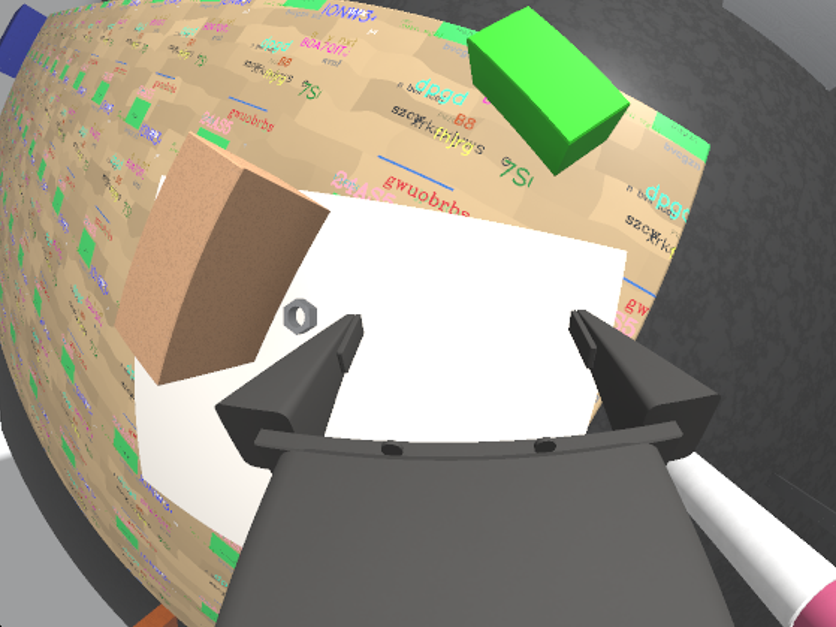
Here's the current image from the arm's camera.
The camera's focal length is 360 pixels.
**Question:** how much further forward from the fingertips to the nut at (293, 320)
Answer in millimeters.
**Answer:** approximately 59 mm

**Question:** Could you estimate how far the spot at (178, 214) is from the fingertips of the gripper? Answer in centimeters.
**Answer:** approximately 14.2 cm

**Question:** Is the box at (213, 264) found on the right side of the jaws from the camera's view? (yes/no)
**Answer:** no

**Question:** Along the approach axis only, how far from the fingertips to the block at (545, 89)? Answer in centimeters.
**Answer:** approximately 5.7 cm

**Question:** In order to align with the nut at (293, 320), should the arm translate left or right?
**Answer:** left

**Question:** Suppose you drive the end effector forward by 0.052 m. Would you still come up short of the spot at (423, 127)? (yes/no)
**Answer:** yes

